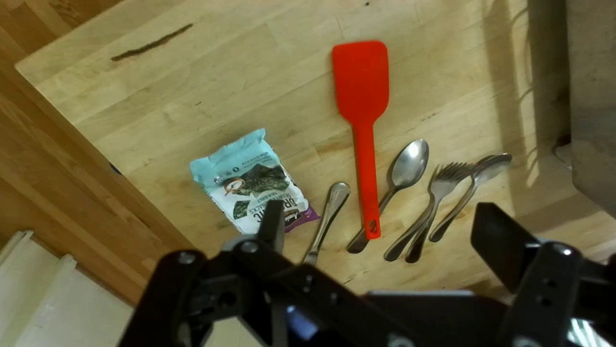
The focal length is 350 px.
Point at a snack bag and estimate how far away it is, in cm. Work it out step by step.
Pixel: (254, 180)
Edge pixels: (221, 210), (286, 170)
Apparent size = sqrt((286 - 221)**2 + (210 - 170)**2) = 76 px
Physical size ~ 8.6 cm
Distance = focal length * physical size / apparent size = 350 * 8.6 / 76 = 39.6 cm
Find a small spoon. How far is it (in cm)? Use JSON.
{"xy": [481, 175], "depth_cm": 44.9}
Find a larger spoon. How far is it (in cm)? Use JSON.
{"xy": [410, 164], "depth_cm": 42.6}
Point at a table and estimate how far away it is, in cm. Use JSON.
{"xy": [240, 86], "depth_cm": 35.4}
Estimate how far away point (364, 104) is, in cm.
37.7
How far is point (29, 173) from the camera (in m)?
1.35
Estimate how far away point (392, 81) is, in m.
0.37
